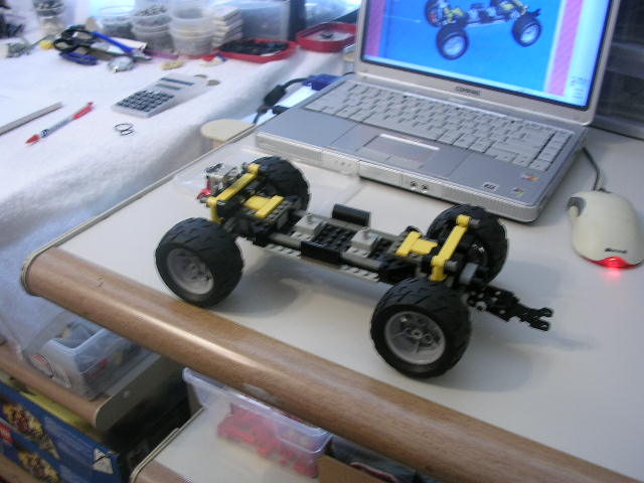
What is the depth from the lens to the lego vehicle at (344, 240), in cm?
57.7
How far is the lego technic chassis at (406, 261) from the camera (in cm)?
57.7
